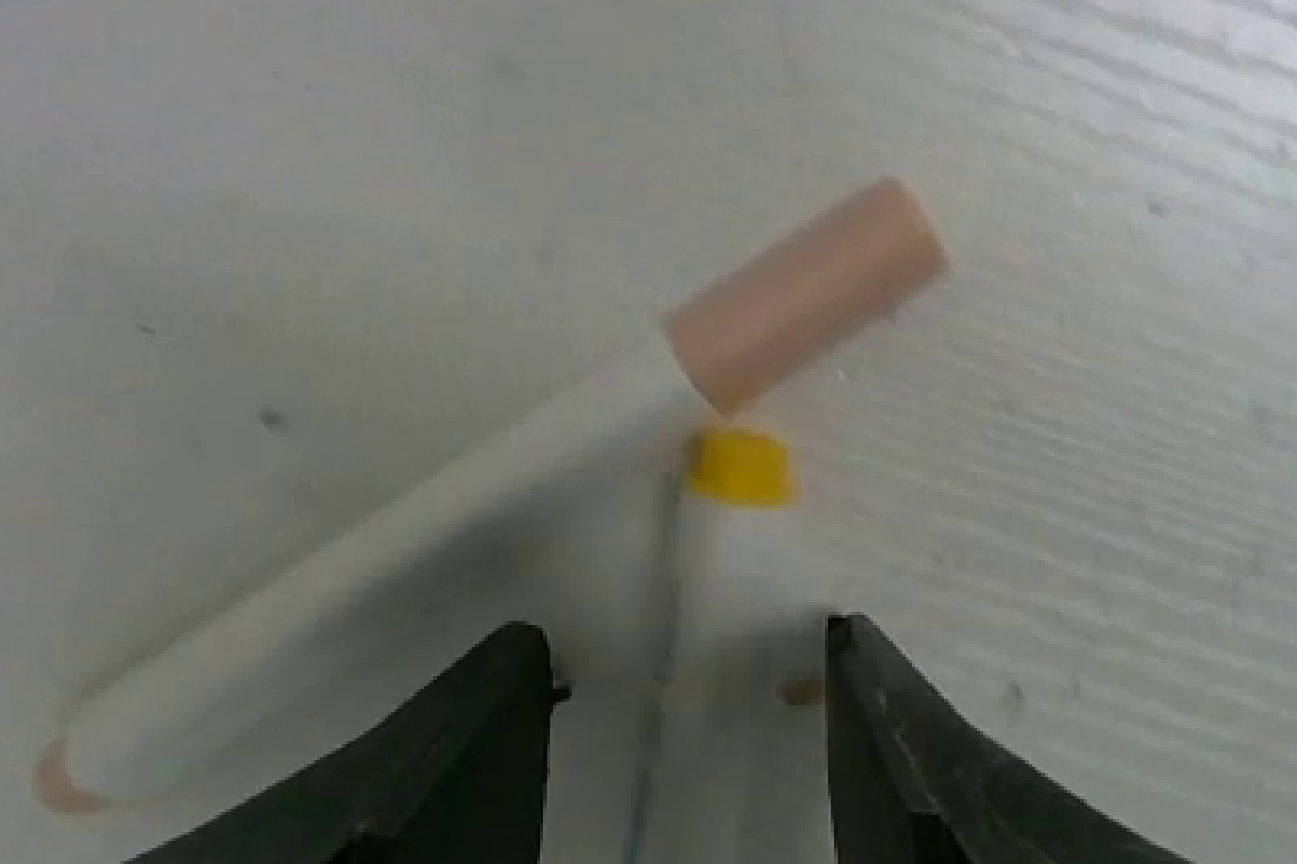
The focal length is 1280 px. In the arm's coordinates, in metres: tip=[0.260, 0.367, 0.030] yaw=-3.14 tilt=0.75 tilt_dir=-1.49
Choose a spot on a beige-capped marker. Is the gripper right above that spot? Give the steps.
Beige-capped marker: at (836, 276)
Where the gripper would land: (687, 644)
Error right in the image ≈ 0.017 m
Error up in the image ≈ 0.043 m
Image right, in the arm's axes = (cos(yaw), sin(yaw)) = (cos(-3.14), sin(-3.14)) = (-1.000, -0.002)
Image up, in the arm's axes = (-sin(yaw), cos(yaw)) = (0.002, -1.000)
Move = error right × image right + error up × image up = 0.017 × (-1.000, -0.002) + 0.043 × (0.002, -1.000) = (-0.017, -0.043) m
New position = tip + move = (0.260, 0.367) + (-0.017, -0.043) = (0.243, 0.324) m
Distance to move = √((-0.017)² + (-0.043)²) = 0.046 m
Lined up (within 0.02 m)? 0.046 ≥ 0.02, so no
